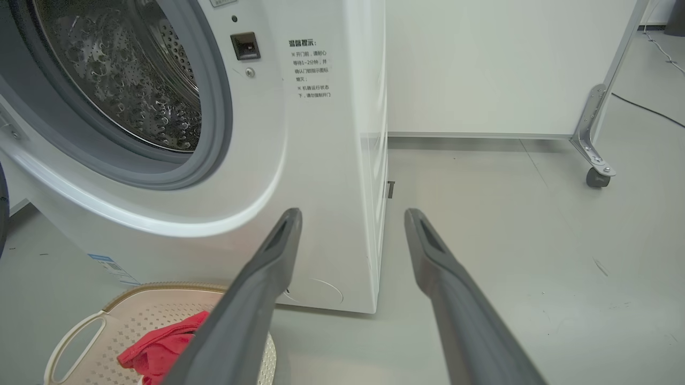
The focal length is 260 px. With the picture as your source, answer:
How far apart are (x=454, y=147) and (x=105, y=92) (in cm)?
94.6

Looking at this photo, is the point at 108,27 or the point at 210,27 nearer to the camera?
the point at 210,27

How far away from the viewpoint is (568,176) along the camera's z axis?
75.0cm

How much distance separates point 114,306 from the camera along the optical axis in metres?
0.409

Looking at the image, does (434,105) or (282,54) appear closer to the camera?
(282,54)

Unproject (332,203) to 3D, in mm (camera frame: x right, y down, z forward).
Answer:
(-13, -9, 308)

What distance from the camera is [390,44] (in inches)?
27.64

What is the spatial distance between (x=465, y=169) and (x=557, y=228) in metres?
0.305

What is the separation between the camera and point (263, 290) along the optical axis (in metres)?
0.075

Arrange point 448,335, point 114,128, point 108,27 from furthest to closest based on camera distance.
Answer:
point 108,27 > point 114,128 > point 448,335

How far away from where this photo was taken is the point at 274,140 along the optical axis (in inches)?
11.07

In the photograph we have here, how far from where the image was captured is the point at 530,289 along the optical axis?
1.685ft

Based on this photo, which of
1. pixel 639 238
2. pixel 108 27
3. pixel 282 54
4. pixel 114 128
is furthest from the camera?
pixel 639 238

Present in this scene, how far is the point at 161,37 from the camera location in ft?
1.923

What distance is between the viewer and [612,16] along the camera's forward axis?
1.809ft

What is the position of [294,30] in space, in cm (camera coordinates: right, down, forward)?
(-3.7, -13.5, 19.5)

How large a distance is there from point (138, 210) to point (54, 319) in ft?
1.492

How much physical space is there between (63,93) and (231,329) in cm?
50.6

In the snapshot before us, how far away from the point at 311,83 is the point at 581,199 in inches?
31.62

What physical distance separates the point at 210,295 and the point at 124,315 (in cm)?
14.8

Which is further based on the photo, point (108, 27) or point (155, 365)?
point (108, 27)

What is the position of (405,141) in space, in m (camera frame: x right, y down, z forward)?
(0.235, -0.262, 0.999)

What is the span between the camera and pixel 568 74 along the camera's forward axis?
0.659 metres
